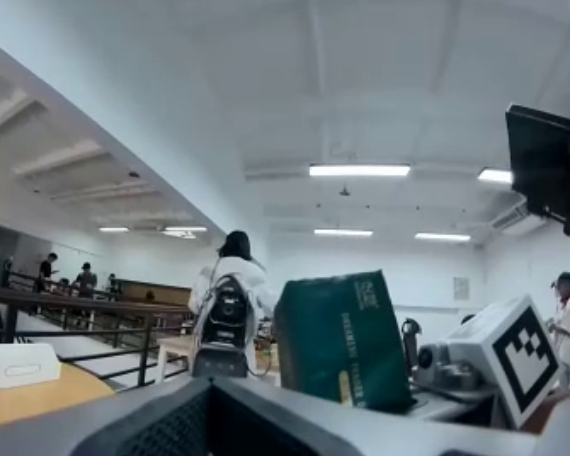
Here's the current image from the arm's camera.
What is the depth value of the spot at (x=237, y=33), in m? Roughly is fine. 2.08 meters
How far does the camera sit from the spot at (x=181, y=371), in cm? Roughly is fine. 209 centimeters
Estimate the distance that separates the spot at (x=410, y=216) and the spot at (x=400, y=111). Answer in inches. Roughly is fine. 122 inches
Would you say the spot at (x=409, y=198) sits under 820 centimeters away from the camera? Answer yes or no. yes
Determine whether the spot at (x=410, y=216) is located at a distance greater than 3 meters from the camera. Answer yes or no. yes
